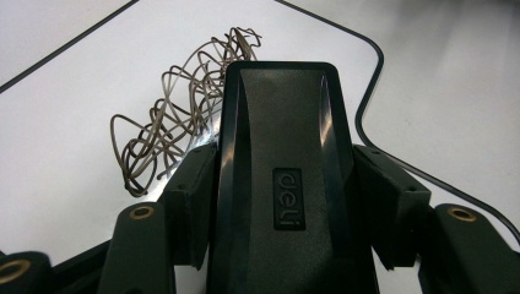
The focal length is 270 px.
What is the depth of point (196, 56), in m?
0.16
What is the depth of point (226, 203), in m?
0.07
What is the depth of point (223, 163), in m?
0.08
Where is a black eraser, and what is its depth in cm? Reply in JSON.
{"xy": [282, 178], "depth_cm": 7.9}
